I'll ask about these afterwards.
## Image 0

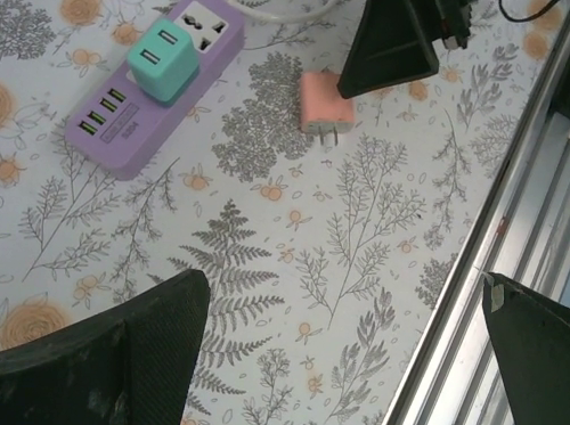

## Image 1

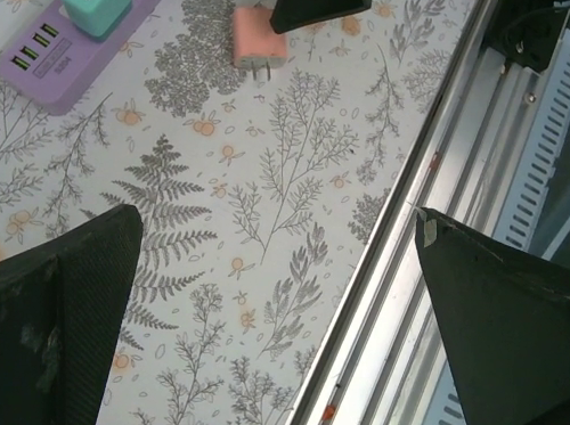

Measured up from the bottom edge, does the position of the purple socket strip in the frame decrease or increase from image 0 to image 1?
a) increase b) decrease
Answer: a
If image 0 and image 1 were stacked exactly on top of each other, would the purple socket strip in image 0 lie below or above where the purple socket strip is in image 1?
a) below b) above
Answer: a
